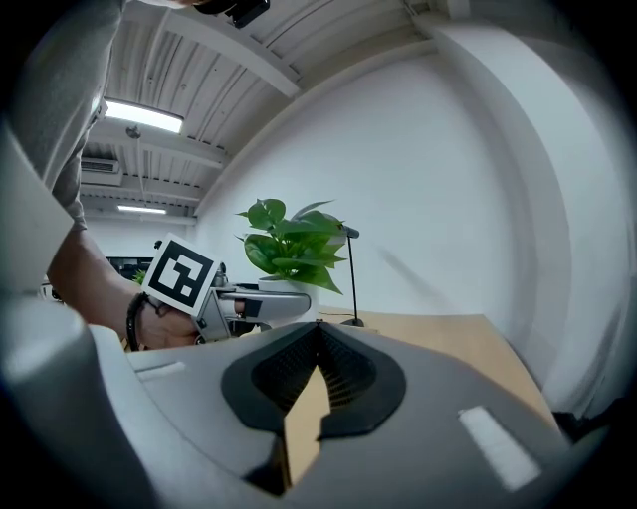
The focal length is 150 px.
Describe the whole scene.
A fisheye view looks past a grey gripper with black jaws toward a wooden table with a leafy green plant in a white pot. On the left, a person's arm with a dark bracelet reaches in beside a device carrying a black-and-white marker. Behind them are a plain white wall and a white ceiling with beams and lit lamps.
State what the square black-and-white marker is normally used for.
It is normally used to let a camera track position and orientation.
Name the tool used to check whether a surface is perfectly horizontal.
A spirit level.
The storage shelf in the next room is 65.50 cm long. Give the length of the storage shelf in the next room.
The storage shelf in the next room is 65.50 cm long.
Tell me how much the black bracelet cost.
Can't tell from the photo.
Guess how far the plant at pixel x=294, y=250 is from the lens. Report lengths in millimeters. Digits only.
189
